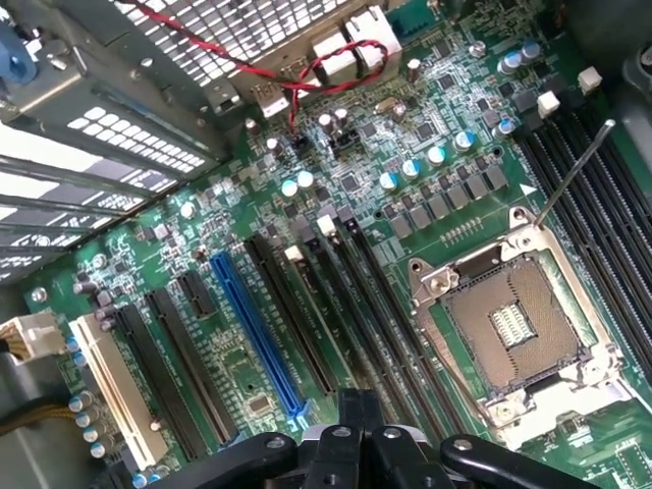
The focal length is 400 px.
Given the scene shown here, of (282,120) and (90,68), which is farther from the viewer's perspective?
(282,120)

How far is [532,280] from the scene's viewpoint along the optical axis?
0.197 metres

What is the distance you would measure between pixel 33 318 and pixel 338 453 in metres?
0.202

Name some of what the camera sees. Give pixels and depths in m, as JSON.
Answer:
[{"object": "empty processor socket", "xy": [520, 336], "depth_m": 0.200}, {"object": "black linkage", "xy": [347, 453], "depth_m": 0.087}]

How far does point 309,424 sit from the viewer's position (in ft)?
0.650

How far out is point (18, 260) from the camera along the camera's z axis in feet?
0.662

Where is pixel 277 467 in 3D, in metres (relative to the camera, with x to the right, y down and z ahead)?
(-0.010, 0.048, 0.088)

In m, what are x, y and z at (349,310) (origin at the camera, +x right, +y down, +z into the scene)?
(0.013, 0.031, 0.205)

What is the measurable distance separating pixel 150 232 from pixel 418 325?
15.2cm

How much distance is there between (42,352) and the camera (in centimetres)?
20.8

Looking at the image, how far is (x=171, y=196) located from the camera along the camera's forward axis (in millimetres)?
219

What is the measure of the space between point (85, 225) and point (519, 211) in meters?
0.221

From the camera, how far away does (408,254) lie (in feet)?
0.673

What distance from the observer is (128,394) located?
21.2cm

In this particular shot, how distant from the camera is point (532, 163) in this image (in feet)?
0.639

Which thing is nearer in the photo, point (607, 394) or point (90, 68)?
point (90, 68)

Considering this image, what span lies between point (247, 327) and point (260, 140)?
0.098m

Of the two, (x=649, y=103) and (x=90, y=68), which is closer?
(x=90, y=68)
